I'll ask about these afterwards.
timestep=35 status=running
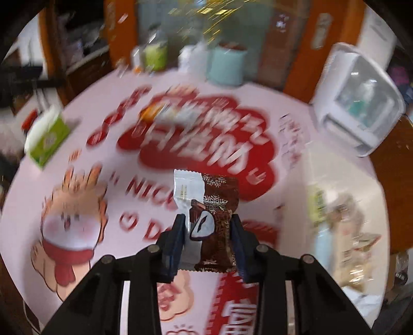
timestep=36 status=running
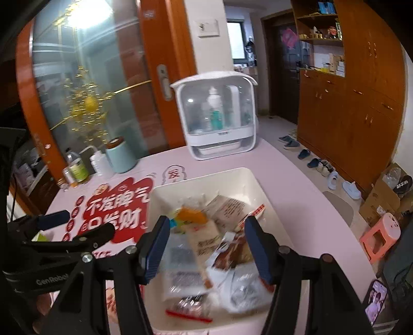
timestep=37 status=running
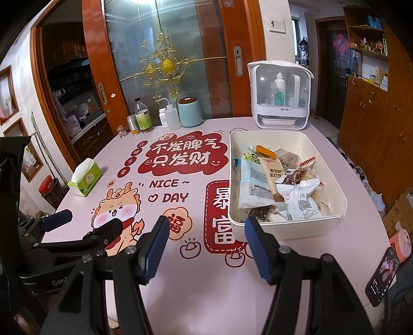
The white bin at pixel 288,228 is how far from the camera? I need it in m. 0.237 m
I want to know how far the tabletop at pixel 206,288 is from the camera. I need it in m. 0.237 m
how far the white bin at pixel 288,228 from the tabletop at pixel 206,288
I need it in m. 0.183 m
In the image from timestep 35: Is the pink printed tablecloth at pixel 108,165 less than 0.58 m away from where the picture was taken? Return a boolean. true
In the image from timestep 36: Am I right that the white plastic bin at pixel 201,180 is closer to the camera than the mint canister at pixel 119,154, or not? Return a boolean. true
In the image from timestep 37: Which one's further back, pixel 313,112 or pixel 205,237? pixel 313,112
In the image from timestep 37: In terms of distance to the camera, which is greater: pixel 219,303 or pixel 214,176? pixel 214,176
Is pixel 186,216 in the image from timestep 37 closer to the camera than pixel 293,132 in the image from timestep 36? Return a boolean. true
